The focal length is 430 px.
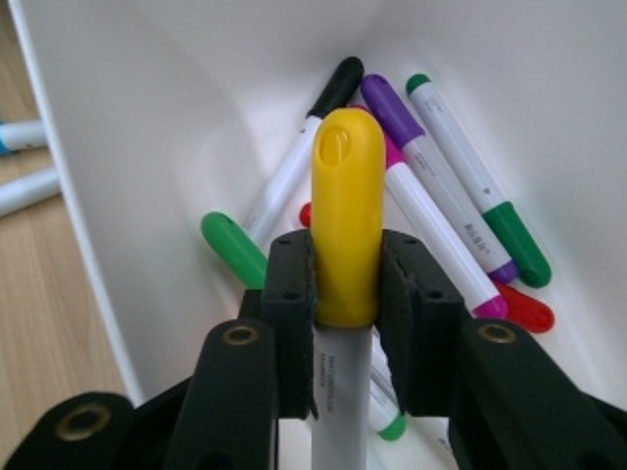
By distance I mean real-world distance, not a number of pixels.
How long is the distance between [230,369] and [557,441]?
0.140ft

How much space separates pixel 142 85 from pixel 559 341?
23.4 cm

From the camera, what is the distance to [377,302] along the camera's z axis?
0.332 ft

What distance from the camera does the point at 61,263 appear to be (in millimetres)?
225

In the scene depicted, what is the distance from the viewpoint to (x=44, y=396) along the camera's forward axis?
0.208 meters

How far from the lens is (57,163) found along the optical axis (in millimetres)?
82

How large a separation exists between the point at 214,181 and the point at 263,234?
40mm

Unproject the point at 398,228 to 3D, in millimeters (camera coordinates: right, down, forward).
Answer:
(46, -4, 230)

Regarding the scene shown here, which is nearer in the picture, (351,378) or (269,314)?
(269,314)

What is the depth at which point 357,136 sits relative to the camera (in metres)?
0.094

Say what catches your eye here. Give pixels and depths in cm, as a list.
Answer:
- yellow-capped marker [347, 226]: 9.6 cm

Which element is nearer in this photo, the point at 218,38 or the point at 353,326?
the point at 353,326

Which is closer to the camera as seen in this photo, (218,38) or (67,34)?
(67,34)

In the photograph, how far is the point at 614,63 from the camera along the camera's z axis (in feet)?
0.525

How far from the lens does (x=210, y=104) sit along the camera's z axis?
22.3 centimetres

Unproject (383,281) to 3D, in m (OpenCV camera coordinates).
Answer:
(0.016, 0.011, 0.098)

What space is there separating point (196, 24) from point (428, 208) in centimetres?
13.7

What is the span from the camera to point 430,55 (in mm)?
241
